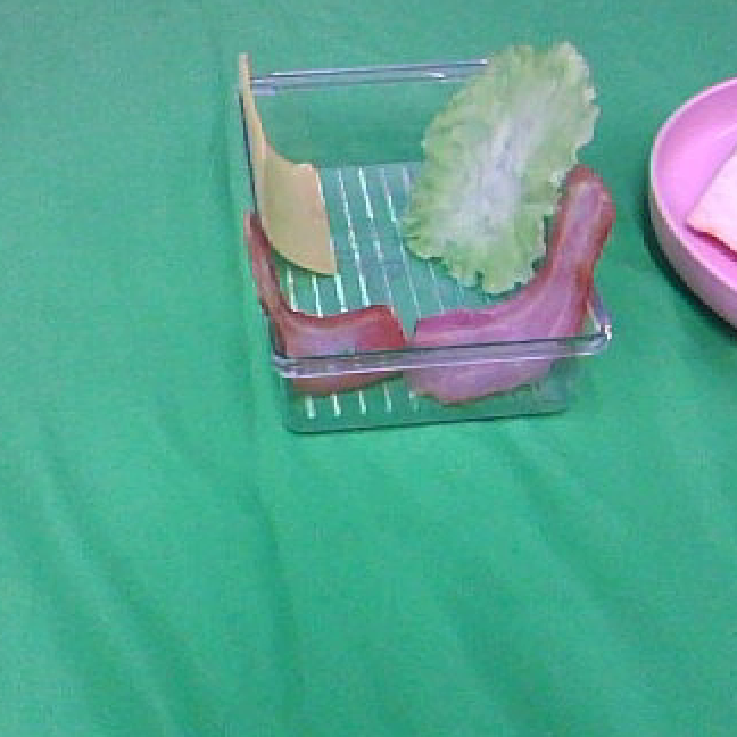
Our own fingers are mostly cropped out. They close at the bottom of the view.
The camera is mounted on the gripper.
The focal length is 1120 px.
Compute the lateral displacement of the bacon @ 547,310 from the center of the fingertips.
4.2 inches to the right
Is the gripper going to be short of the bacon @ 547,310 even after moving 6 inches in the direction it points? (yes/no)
yes
